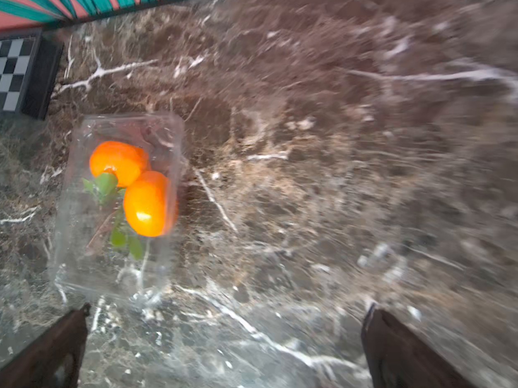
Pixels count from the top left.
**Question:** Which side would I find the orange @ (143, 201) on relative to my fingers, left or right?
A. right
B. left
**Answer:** B.

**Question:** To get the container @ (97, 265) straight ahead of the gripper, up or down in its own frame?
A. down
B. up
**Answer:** A.

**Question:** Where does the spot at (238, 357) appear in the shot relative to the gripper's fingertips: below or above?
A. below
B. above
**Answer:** A.

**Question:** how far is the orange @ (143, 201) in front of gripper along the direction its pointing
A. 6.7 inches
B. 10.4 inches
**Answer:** A.

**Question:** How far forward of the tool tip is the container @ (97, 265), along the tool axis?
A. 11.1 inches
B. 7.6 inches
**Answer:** B.

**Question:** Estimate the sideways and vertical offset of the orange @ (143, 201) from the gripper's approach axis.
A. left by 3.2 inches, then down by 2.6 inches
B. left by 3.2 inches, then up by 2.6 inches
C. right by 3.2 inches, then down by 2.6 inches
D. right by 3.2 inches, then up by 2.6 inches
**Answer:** A.

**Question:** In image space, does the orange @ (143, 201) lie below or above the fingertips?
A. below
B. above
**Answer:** B.

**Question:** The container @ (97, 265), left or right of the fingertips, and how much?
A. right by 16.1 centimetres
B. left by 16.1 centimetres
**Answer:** B.

